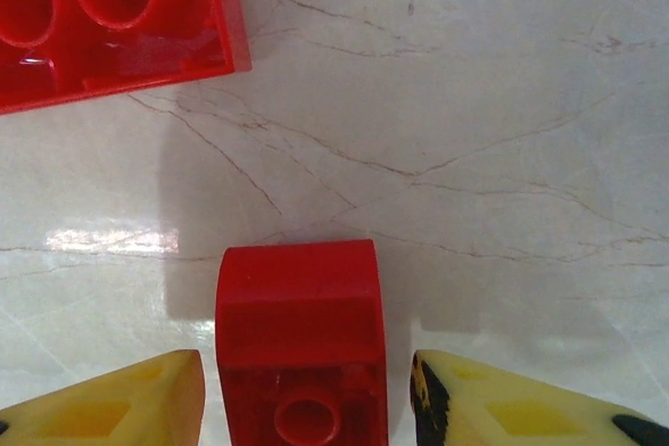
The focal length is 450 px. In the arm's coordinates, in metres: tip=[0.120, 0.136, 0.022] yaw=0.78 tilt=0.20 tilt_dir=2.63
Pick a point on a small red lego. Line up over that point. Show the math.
Small red lego: pixel (303, 319)
Where the gripper would land: (306, 373)
Gap right in the image ≈ 0.000 m
Gap up in the image ≈ 0.016 m
Image right, in the arm's axes = (cos(yaw), sin(yaw)) = (cos(0.78), sin(0.78)) = (0.711, 0.703)
Image up, in the arm's axes = (-sin(yaw), cos(yaw)) = (-0.703, 0.711)
Move = gap right × image right + gap up × image up = 0.000 × (0.711, 0.703) + 0.016 × (-0.703, 0.711) = (-0.011, 0.011) m
Target = tip + move = (0.120, 0.136) + (-0.011, 0.011) = (0.109, 0.147) m
Distance to move = √((-0.011)² + 0.011²) = 0.016 m
Lined up to begin with (within 0.02 m)? 0.016 < 0.02, so yes
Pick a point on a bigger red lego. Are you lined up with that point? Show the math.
Bigger red lego: pixel (79, 10)
Where the gripper would land: (306, 373)
Gap right in the image ≈ -0.036 m
Gap up in the image ≈ 0.071 m
Image right, in the arm's axes = (cos(yaw), sin(yaw)) = (cos(0.78), sin(0.78)) = (0.711, 0.703)
Image up, in the arm's axes = (-sin(yaw), cos(yaw)) = (-0.703, 0.711)
Move = gap right × image right + gap up × image up = -0.036 × (0.711, 0.703) + 0.071 × (-0.703, 0.711) = (-0.076, 0.025) m
Target = tip + move = (0.120, 0.136) + (-0.076, 0.025) = (0.044, 0.161) m
Distance to move = √((-0.076)² + 0.025²) = 0.080 m
Lined up (within 0.02 m)? 0.080 ≥ 0.02, so no
